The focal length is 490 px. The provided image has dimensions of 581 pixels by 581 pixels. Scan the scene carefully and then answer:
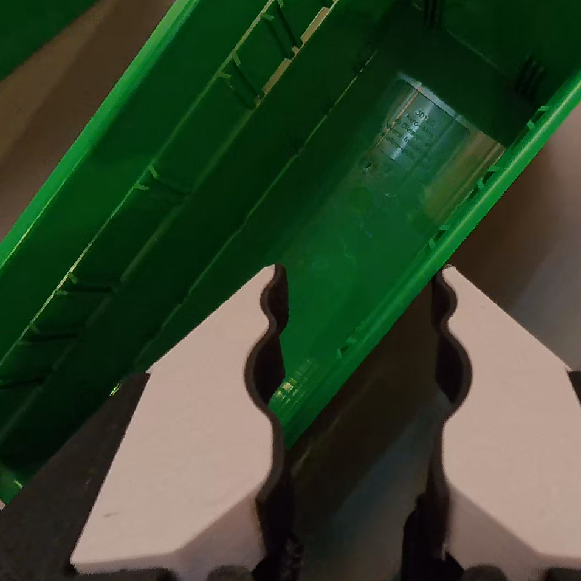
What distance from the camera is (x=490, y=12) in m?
0.19

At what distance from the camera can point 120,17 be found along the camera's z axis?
0.27m

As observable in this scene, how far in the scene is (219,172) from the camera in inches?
8.02

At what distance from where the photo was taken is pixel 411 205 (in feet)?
0.73

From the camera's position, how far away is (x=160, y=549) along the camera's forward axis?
64 mm

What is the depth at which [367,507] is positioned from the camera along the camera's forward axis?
0.23m

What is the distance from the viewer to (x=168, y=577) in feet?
0.20

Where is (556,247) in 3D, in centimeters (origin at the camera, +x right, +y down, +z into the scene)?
(12.2, -2.0, 20.7)

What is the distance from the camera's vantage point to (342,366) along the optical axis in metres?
0.14

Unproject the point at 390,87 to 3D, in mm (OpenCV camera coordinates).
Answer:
(49, -94, 227)

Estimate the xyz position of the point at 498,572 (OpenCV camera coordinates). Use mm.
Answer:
(26, 35, 55)

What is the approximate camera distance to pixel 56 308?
187mm
